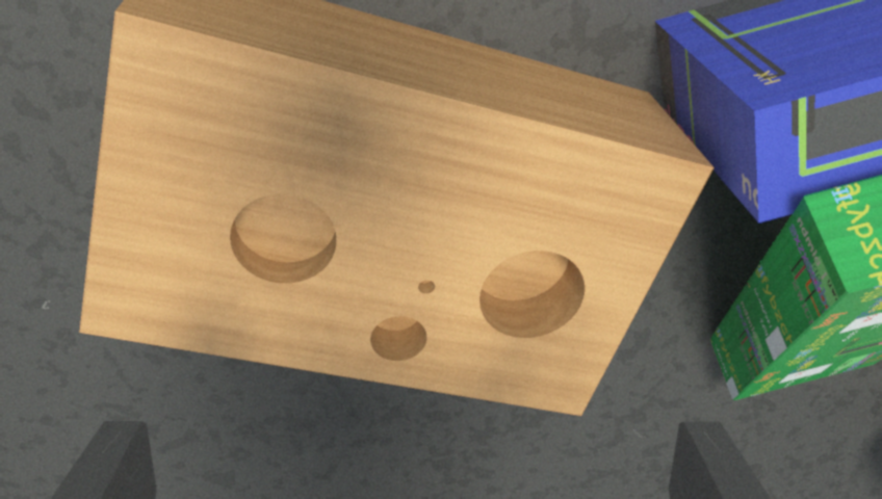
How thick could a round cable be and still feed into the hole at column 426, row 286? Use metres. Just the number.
0.005
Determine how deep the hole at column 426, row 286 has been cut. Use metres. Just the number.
0.005
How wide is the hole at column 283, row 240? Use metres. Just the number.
0.027
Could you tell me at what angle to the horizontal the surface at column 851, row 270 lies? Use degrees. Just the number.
55
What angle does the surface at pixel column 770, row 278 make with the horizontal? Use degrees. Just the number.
90
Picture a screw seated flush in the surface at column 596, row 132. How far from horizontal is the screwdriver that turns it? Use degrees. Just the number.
1
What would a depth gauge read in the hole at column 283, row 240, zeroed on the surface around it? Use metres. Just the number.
0.010
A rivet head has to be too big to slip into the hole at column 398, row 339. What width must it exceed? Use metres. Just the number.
0.016
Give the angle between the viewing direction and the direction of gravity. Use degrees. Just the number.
33
